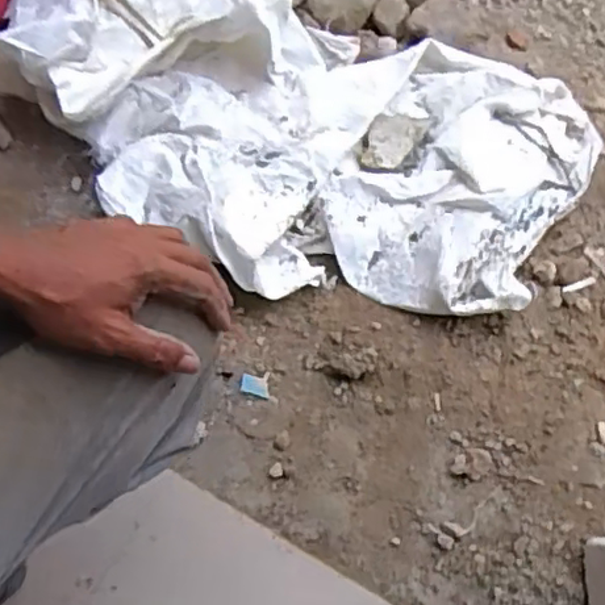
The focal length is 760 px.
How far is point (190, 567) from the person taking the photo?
0.726m

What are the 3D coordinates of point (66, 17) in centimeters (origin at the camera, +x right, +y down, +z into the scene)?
(-22.8, -27.7, 84.4)

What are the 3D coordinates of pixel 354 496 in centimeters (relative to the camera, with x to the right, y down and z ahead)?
(5.5, 20.5, 77.7)

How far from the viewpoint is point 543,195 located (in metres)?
0.865

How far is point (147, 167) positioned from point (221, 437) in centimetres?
31.0

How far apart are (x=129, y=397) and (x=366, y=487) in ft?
1.137

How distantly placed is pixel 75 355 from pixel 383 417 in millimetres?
386

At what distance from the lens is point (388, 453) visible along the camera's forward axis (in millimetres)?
792

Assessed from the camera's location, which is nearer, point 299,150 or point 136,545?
point 136,545

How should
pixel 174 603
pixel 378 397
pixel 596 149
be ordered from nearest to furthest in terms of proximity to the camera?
1. pixel 174 603
2. pixel 378 397
3. pixel 596 149

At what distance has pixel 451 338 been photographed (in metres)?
0.820

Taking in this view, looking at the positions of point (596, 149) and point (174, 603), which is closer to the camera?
point (174, 603)

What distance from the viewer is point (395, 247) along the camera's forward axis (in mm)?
863

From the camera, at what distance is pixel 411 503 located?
0.768 m

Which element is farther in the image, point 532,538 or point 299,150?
point 299,150

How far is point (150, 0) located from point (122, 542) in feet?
1.869

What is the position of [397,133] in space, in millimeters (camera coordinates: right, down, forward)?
(115, -192, 909)

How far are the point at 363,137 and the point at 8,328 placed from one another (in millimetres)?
520

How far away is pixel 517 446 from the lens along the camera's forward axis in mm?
764

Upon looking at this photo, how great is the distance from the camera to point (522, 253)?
834 millimetres

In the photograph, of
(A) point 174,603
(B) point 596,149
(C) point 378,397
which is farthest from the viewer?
(B) point 596,149

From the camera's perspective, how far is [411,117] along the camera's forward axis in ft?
3.015

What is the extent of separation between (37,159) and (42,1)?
161 mm
